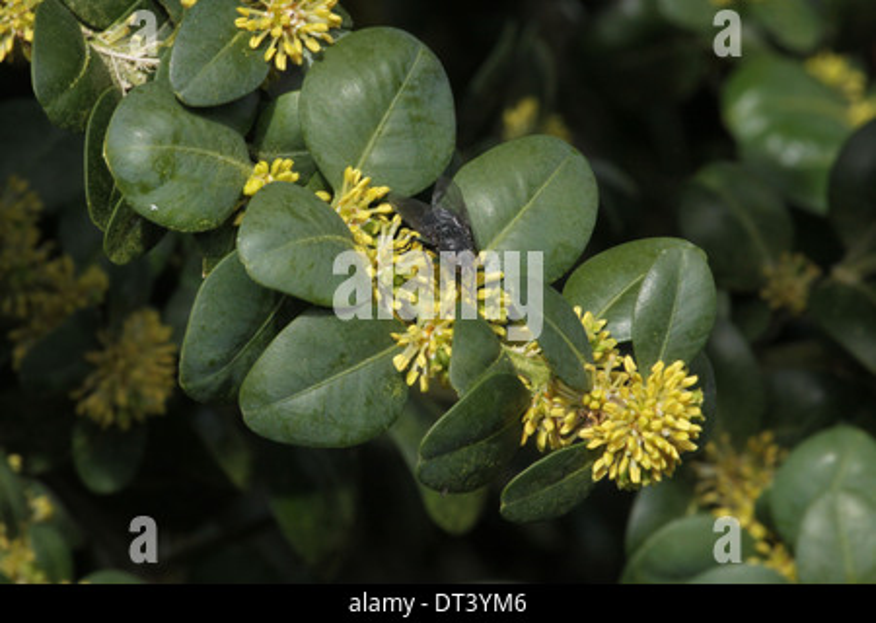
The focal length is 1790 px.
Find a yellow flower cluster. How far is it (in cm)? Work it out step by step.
Pixel: (620, 413)
Opposite edges: (524, 380), (699, 431)
Size in pixels = sqrt((699 - 524)^2 + (431 - 380)^2) = 182 px
Real size ≈ 1.7 cm
Depth = focal length * real size / size in pixels = 1790 * 1.7 / 182 = 16.7 cm
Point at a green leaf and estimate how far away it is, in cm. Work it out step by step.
Pixel: (326, 382)
Opposite edges: (242, 407), (392, 363)
Size in pixels = sqrt((392 - 242)^2 + (407 - 363)^2) = 156 px
Real size ≈ 1.5 cm
Depth = focal length * real size / size in pixels = 1790 * 1.5 / 156 = 17.2 cm
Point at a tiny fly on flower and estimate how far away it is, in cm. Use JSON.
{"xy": [438, 219], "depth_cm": 17.0}
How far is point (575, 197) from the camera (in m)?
0.175
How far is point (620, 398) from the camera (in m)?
0.167
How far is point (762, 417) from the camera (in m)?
0.229
